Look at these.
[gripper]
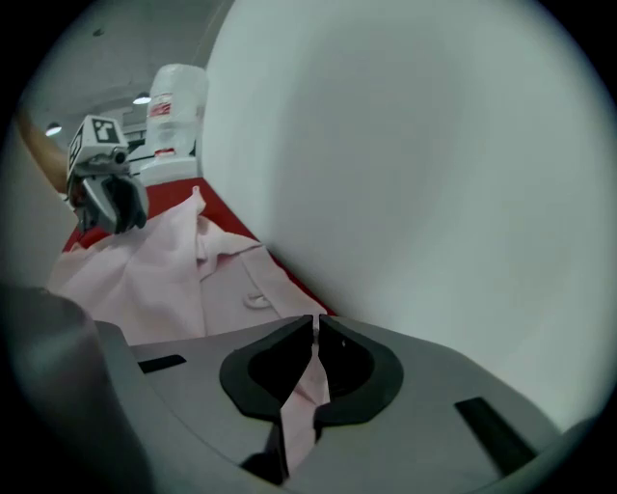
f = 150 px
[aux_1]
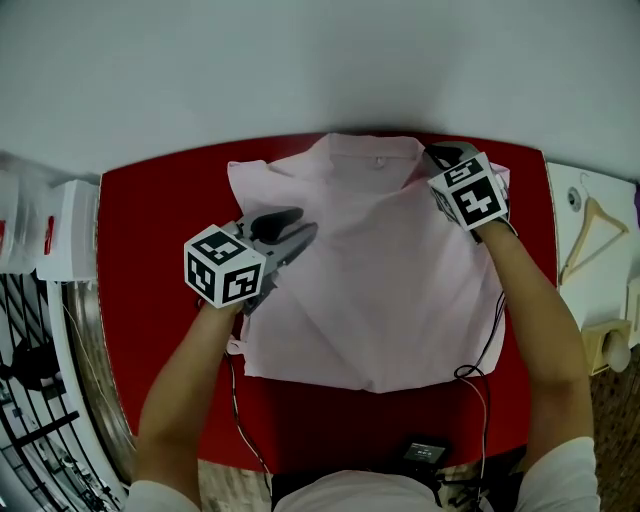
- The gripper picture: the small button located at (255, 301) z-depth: 17.2 cm
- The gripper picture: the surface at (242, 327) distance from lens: 14.2 cm
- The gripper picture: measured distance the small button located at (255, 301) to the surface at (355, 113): 23.0 cm
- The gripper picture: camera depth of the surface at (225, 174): 34.0 cm
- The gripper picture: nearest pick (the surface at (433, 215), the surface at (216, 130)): The surface at (433, 215)
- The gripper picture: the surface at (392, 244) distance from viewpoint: 11.5 cm
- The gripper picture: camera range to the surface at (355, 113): 10.1 cm
